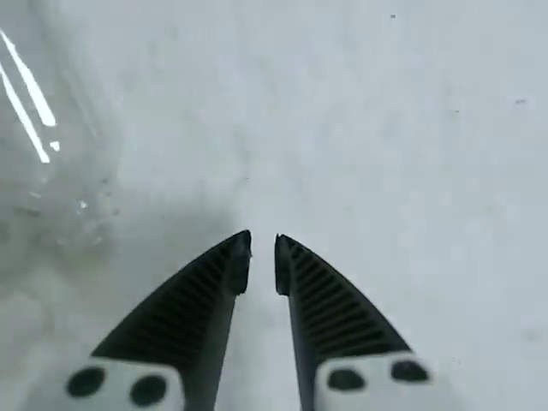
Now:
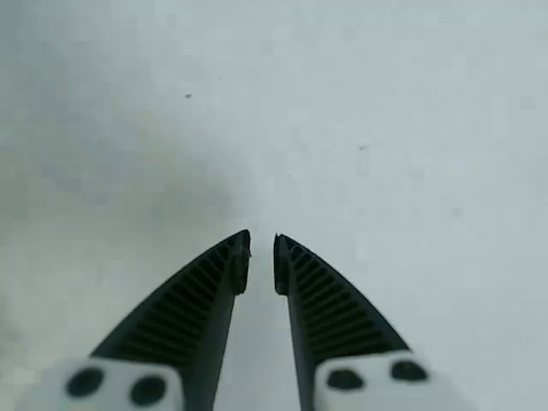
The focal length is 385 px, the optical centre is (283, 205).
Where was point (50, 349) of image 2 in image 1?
[137, 270]
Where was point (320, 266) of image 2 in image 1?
on the gripper
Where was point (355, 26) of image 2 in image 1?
[525, 24]
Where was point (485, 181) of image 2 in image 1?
out of view
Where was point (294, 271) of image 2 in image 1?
on the gripper
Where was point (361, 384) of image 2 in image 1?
on the gripper
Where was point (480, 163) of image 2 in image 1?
out of view
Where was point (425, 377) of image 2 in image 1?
on the gripper
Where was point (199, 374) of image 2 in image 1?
on the gripper
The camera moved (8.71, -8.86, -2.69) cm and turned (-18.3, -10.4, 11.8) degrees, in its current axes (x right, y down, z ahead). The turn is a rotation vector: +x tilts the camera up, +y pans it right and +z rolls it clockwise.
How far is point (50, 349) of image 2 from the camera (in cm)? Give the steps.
Match in image 1: (137, 270)
Lens distortion: small
Corrected for the turn = (137, 270) rotated by (18.3, 10.4, -11.8) degrees = (217, 166)
Parallax in y = 166 - 349 = -183 px
Pixels from centre = 166 - 205 = -39 px
Depth = (focal length * move down - pixels from centre * move ahead) / parallax = (385 * (-8.86) - (-39) * (-2.69)) / (-183) = (-3411.1 - 104.91) / (-183) = -3516.01 / (-183) = 19.2 cm
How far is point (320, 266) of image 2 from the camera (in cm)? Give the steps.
Match in image 1: it moves with the camera, so can't triangulate
Depth by eye ≈ 11.4 cm
